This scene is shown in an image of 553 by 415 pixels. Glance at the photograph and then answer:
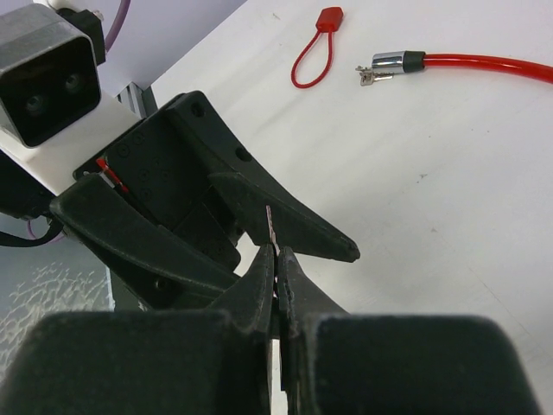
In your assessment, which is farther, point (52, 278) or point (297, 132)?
point (52, 278)

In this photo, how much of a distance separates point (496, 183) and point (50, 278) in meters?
0.679

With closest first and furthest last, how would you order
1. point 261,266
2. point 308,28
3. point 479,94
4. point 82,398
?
point 82,398 → point 261,266 → point 479,94 → point 308,28

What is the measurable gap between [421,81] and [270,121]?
207 millimetres

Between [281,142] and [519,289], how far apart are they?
1.034 ft

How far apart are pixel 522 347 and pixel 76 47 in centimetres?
33.3

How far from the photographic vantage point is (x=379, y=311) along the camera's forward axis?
31.0 cm

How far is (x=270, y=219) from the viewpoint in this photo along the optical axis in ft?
0.596

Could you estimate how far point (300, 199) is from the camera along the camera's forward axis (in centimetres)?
40.8

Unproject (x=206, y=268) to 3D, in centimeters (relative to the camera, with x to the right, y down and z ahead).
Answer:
(-3.1, 2.5, 14.7)

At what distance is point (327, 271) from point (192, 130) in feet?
0.755

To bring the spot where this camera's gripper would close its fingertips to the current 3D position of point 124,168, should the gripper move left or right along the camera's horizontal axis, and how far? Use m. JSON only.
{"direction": "left", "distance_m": 0.072}

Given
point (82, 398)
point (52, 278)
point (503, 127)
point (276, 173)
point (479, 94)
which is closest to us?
point (82, 398)

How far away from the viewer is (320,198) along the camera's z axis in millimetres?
394

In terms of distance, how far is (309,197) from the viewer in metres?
0.402

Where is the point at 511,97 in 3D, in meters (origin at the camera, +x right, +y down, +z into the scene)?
(0.233, -0.115, 0.337)

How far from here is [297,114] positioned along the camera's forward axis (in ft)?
1.548

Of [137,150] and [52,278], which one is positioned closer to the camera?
[137,150]

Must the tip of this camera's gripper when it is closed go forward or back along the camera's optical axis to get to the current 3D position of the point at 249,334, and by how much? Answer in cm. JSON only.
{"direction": "back", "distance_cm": 10.6}

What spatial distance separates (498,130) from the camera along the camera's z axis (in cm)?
32.9

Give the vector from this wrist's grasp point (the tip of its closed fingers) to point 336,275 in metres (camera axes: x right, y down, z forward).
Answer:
(0.059, 0.046, 0.196)

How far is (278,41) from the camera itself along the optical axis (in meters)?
0.568

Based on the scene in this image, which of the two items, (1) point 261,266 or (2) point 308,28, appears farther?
(2) point 308,28

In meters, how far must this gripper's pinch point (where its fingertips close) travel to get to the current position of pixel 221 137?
0.070

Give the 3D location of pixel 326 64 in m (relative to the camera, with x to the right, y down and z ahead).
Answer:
(0.067, -0.213, 0.487)

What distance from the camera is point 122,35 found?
70.6cm

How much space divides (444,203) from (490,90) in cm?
13.7
